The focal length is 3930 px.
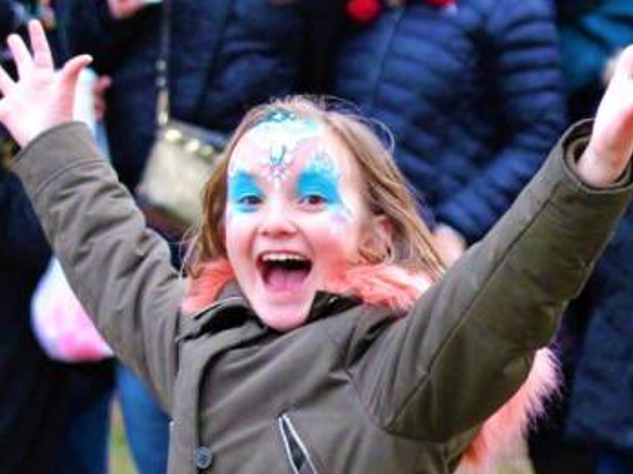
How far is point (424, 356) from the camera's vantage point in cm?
522

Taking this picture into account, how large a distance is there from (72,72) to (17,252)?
9.76 feet

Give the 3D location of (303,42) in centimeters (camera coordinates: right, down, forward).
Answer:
(-3, -44, 885)

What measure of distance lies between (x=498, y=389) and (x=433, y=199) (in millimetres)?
3392

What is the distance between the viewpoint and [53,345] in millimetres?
8997

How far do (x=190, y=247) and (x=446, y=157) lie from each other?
233cm

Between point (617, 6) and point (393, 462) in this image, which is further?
point (617, 6)

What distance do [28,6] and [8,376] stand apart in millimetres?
869

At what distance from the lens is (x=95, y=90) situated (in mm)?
8977

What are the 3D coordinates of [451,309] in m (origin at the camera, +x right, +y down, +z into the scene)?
(0.18, 0.09, 5.15)

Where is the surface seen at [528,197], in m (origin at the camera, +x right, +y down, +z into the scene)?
(0.26, -0.05, 4.91)

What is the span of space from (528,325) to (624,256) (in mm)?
3663

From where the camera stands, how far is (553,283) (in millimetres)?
4926

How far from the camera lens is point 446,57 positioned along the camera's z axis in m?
8.58

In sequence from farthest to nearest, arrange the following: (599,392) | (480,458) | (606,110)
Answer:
(599,392) → (480,458) → (606,110)

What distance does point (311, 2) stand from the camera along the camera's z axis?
8.82 meters

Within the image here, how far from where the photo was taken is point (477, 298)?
506cm

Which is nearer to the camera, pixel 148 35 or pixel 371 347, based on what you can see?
pixel 371 347

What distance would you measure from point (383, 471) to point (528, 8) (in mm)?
3387

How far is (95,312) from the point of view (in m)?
6.16

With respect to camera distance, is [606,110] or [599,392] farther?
[599,392]

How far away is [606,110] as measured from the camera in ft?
15.6

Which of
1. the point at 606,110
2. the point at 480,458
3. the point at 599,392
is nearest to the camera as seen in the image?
the point at 606,110
